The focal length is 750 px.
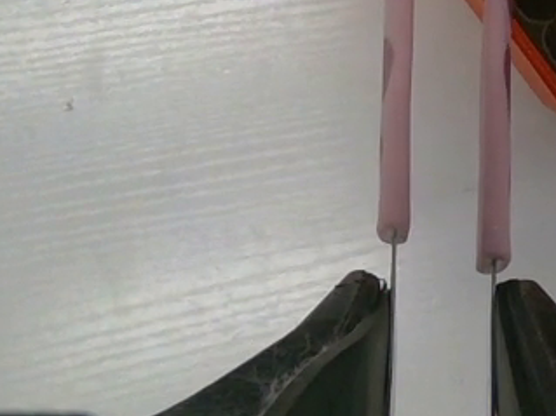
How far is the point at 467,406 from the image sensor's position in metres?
0.30

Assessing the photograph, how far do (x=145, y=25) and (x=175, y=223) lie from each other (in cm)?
7.1

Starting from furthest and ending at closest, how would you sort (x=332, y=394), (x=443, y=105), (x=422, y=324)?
(x=422, y=324) > (x=443, y=105) > (x=332, y=394)

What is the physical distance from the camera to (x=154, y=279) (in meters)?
0.30

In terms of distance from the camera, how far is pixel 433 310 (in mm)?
290

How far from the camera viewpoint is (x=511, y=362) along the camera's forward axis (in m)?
0.10

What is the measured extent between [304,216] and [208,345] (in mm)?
64

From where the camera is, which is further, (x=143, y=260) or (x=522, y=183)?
(x=143, y=260)

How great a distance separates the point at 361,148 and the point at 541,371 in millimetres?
194

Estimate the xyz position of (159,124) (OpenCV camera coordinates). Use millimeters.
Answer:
(-40, -30, 283)

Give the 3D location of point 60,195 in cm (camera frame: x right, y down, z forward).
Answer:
(-7.5, -0.4, 29.4)

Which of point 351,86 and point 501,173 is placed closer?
point 501,173

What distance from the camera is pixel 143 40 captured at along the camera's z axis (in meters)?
0.28

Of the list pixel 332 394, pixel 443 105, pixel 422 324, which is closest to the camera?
pixel 332 394

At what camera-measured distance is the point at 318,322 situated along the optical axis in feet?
0.37

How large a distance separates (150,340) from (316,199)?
3.33 inches

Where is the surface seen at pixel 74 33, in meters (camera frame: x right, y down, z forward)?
(-0.067, -0.060, 0.278)

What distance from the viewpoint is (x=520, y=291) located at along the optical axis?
0.12 metres

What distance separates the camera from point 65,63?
0.28 metres

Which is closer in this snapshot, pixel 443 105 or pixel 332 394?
pixel 332 394

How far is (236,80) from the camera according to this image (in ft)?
0.90

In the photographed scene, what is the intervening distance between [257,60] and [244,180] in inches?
1.73

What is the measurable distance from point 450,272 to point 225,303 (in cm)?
8.6
